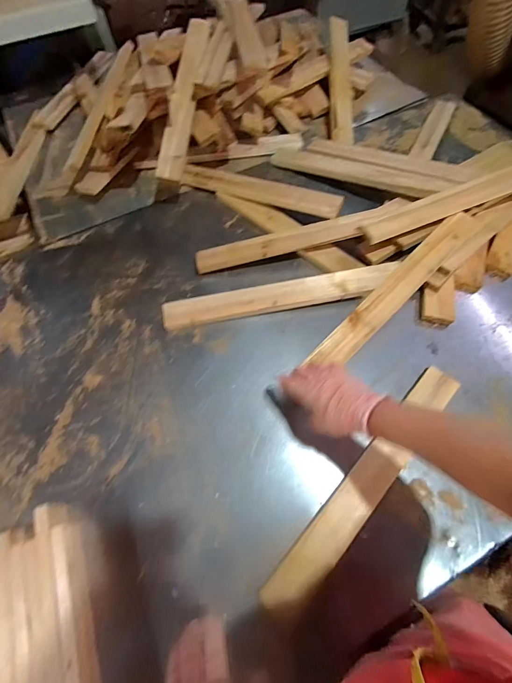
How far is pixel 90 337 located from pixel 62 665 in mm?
532

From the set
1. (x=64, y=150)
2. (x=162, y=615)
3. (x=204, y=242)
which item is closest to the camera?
(x=162, y=615)

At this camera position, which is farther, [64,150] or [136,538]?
[64,150]

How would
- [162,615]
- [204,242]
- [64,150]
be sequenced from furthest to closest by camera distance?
[64,150]
[204,242]
[162,615]

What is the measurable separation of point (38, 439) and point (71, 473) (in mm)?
102

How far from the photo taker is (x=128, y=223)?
2.906ft

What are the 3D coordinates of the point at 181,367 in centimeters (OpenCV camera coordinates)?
(-15.4, 5.4, 68.1)

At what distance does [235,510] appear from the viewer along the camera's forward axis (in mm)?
558

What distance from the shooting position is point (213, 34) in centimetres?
100.1

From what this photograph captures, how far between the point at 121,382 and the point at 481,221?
881 millimetres

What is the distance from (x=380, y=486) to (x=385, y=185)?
691 mm

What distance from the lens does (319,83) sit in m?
1.091

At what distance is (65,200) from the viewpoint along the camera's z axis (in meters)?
0.924

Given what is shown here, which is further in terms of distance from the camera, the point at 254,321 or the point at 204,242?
the point at 204,242

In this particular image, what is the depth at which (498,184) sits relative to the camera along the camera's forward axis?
2.556 feet

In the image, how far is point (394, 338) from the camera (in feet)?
2.299

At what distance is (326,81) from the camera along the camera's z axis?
3.591ft

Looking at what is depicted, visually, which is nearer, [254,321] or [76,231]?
[254,321]

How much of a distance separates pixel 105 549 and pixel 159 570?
0.100 m

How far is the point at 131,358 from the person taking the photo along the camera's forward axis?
69.9 centimetres

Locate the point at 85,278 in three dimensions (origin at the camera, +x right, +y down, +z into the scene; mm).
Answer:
(-408, -151, 792)

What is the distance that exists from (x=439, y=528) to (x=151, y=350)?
24.38 inches

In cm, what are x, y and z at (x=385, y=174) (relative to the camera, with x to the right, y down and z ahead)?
(32.7, -42.3, 83.7)
